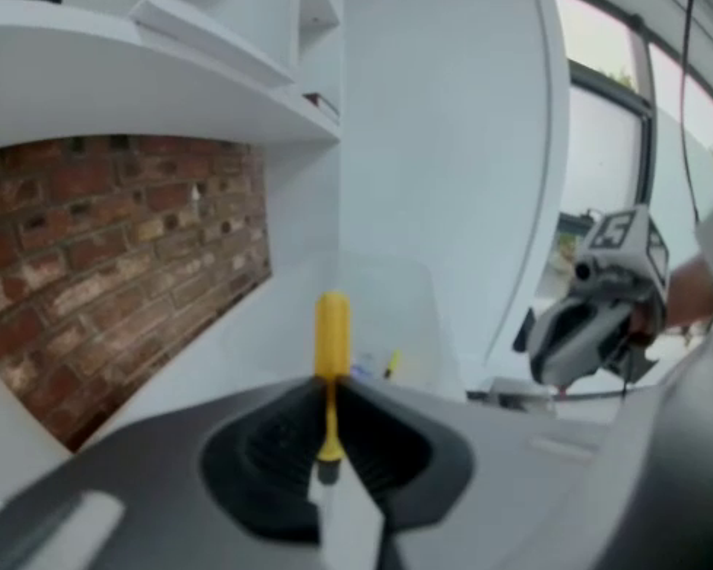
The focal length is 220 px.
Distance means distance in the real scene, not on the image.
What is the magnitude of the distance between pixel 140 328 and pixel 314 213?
1.708 feet

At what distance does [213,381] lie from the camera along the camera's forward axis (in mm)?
379

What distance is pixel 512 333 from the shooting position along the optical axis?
3.287 feet

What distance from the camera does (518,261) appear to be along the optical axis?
857 mm

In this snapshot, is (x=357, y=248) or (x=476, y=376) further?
(x=476, y=376)

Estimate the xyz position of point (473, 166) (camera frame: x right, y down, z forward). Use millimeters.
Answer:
(445, -430, 720)

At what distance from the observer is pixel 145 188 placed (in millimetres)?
281

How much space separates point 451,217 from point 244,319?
32.05 inches

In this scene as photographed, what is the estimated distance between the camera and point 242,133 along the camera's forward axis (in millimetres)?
359

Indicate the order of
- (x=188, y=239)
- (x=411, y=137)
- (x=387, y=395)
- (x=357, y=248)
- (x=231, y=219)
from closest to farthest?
(x=387, y=395), (x=188, y=239), (x=231, y=219), (x=411, y=137), (x=357, y=248)

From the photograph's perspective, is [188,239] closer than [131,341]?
No

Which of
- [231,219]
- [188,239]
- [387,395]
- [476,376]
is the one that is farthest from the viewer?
[476,376]

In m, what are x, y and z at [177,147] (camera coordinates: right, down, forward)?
(-0.375, -0.292, 0.323)

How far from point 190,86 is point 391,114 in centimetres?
75.2

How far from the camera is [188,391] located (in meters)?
0.330

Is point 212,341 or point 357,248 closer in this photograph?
point 212,341

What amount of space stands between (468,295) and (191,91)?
108.3cm

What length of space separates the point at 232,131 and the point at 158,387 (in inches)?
20.42

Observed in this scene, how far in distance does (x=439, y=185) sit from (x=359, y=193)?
1.011ft

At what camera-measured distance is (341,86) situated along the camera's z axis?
0.433 m

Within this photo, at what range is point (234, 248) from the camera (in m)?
0.588

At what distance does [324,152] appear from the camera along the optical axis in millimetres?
520

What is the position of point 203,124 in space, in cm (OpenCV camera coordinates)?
(-23.9, -25.8, 24.8)
